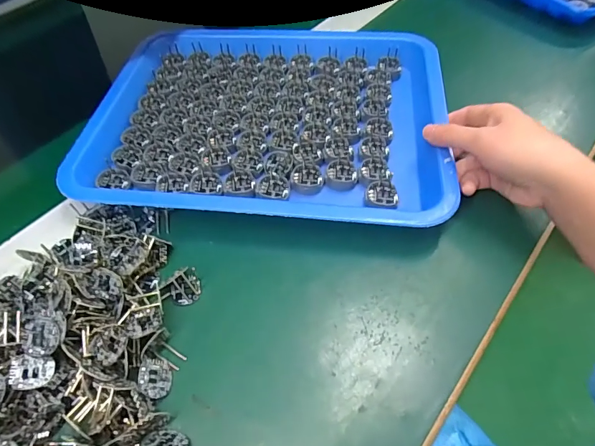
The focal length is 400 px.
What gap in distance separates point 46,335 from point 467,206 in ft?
1.068

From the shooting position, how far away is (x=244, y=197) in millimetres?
341

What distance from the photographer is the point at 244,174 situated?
357mm

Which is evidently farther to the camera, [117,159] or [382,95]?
[382,95]

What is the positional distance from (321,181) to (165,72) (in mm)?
232

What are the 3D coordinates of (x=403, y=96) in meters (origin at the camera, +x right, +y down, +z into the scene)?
(0.113, -0.134, 0.426)

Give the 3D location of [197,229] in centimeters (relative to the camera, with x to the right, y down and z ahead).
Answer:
(-8.4, 0.5, 33.9)

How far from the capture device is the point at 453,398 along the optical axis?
25.6 cm

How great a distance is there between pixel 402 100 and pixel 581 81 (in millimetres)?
232

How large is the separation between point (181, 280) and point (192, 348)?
52mm

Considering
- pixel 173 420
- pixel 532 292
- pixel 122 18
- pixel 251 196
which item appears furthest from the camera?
pixel 532 292

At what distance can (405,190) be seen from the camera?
356mm

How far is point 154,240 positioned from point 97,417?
0.126 m

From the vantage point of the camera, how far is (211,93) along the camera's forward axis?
1.402ft

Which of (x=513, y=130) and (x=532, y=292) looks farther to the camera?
(x=532, y=292)

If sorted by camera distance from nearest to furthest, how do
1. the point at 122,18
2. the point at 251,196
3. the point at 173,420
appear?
1. the point at 173,420
2. the point at 251,196
3. the point at 122,18

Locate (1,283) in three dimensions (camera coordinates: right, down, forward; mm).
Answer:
(-228, 47, 309)

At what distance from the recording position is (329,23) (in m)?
0.521

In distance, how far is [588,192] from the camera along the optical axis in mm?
256

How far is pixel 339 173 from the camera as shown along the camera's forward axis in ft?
1.164

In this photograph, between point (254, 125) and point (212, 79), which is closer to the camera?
point (254, 125)

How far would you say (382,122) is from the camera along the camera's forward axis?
1.275 feet

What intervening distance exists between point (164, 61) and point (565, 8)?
490mm
